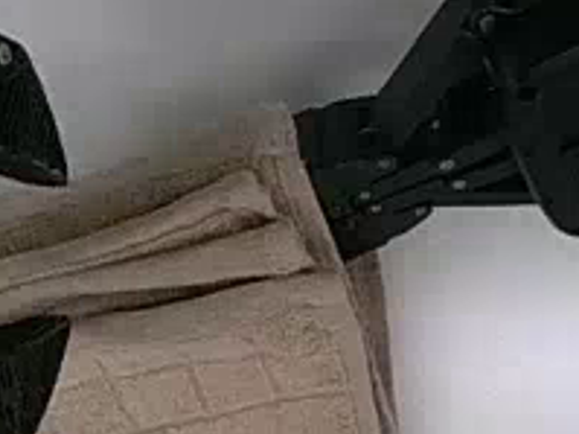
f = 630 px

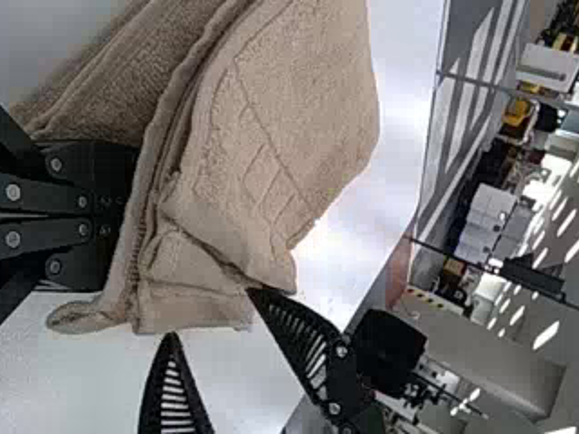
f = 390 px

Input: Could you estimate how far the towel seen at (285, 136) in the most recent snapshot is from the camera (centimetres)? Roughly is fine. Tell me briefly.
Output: Estimated at 23 cm.
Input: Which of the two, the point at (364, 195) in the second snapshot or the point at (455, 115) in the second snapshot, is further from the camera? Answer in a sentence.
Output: The point at (455, 115) in the second snapshot is farther.
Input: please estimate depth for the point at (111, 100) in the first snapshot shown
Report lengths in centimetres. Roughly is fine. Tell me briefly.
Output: About 23 cm from the camera.
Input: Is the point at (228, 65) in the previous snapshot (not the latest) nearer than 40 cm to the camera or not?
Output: yes
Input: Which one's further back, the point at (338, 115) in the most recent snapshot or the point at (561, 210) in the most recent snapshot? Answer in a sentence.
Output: The point at (561, 210) in the most recent snapshot is the more distant one.
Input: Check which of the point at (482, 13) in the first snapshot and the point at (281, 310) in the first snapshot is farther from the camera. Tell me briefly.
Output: The point at (281, 310) in the first snapshot, by depth.
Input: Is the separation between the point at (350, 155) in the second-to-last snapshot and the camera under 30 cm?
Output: yes
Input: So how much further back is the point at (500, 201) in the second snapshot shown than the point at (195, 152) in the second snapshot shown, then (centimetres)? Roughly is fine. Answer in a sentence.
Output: The gap is 810 cm.
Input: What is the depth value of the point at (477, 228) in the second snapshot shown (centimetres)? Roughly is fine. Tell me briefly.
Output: 885 cm or so.
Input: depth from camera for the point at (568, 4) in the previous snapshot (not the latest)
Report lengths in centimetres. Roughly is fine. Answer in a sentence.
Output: It's roughly 14 cm from the lens.
